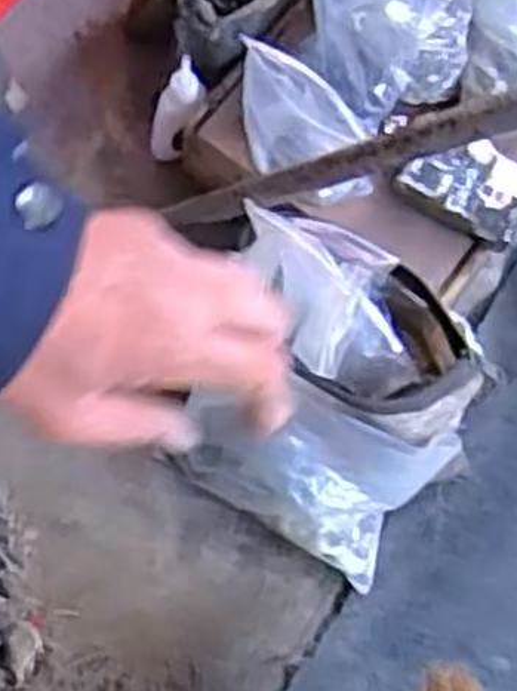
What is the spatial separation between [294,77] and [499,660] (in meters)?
0.315

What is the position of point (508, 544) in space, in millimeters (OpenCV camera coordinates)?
(133, 105, 601)

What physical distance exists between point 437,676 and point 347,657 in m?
0.084

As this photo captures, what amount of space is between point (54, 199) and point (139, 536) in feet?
0.792

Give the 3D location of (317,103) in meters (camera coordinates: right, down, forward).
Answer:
(0.027, -0.113, 0.502)

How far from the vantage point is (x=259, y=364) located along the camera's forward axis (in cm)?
42.2

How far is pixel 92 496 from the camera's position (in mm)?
594

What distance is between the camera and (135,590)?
0.586 meters

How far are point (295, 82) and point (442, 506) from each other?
247mm

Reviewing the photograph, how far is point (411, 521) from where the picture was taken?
1.989ft

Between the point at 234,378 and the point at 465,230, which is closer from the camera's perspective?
the point at 234,378

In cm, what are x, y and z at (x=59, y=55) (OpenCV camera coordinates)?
(-12.4, -18.1, 66.8)

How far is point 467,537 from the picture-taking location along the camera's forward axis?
23.71 inches

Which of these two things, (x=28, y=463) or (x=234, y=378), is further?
(x=28, y=463)

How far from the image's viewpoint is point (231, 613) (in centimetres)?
58.9

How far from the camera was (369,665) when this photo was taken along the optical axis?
1.907 feet

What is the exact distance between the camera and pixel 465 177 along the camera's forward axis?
1.879ft

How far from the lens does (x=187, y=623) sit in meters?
0.585

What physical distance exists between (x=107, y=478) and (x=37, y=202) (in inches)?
8.84

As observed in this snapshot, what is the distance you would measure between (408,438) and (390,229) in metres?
0.125
